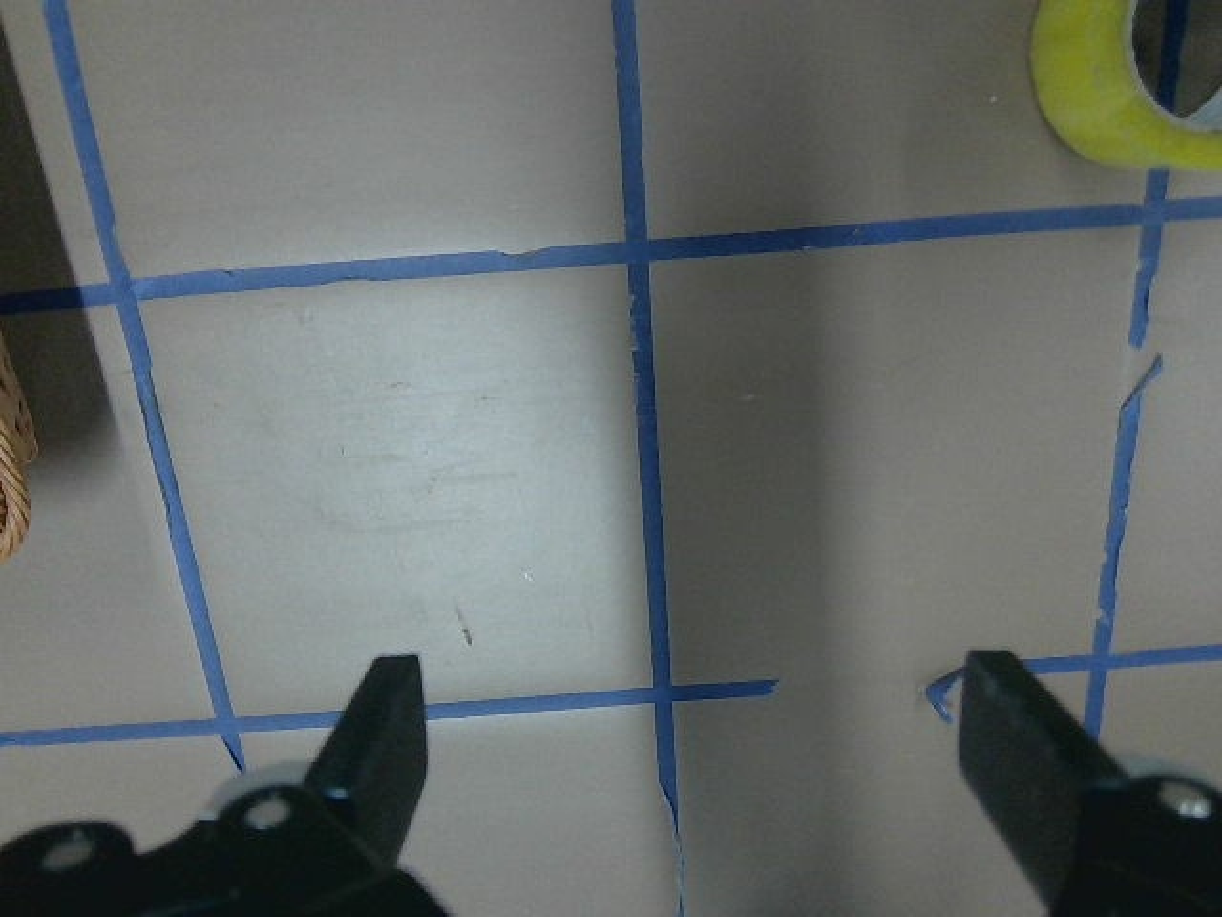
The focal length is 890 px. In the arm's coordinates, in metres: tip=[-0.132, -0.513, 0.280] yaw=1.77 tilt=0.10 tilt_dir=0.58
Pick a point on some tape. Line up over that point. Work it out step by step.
Tape: pixel (1098, 98)
Where the gripper would land: (641, 363)
Gap right in the image ≈ 0.184 m
Gap up in the image ≈ 0.113 m
Image right, in the arm's axes = (cos(yaw), sin(yaw)) = (cos(1.77), sin(1.77)) = (-0.198, 0.980)
Image up, in the arm's axes = (-sin(yaw), cos(yaw)) = (-0.980, -0.198)
Move = gap right × image right + gap up × image up = 0.184 × (-0.198, 0.980) + 0.113 × (-0.980, -0.198) = (-0.147, 0.158) m
Target = tip + move = (-0.132, -0.513) + (-0.147, 0.158) = (-0.279, -0.355) m
Length of the move = √((-0.147)² + 0.158²) = 0.216 m
Lined up before the move (within 0.02 m)? 0.216 ≥ 0.02, so no
